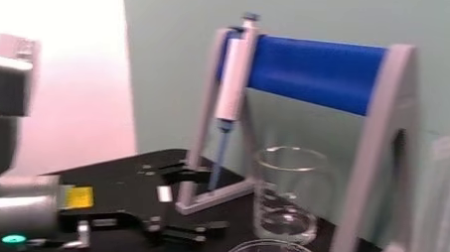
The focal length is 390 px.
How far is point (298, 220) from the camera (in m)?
0.525
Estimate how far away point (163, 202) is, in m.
0.369
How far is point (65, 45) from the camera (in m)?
0.931
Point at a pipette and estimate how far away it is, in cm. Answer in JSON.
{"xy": [240, 47], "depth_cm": 49.0}
